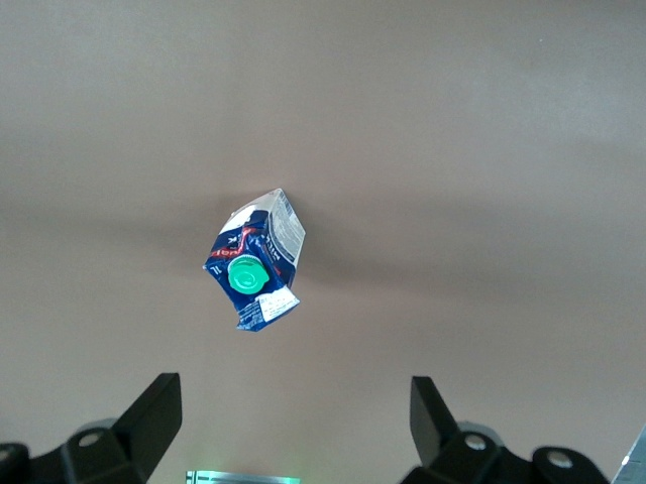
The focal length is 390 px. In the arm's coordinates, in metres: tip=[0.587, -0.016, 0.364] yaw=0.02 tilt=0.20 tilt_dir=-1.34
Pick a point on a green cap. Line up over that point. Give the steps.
Green cap: at (247, 274)
Where the gripper would land: (301, 203)
Gap right in the picture ≈ -0.047 m
Gap up in the picture ≈ -0.023 m
Picture right, in the arm's axes = (cos(yaw), sin(yaw)) = (cos(0.02), sin(0.02)) = (1.000, 0.020)
Picture up, in the arm's axes = (-sin(yaw), cos(yaw)) = (-0.020, 1.000)
Move = gap right × picture right + gap up × picture up = -0.047 × (1.000, 0.020) + (-0.023) × (-0.020, 1.000) = (-0.047, -0.024) m
New position = tip + move = (0.587, -0.016) + (-0.047, -0.024) = (0.540, -0.040) m
Distance to move = √((-0.047)² + (-0.024)²) = 0.053 m
Lined up to begin with (within 0.02 m)? 0.053 ≥ 0.02, so no
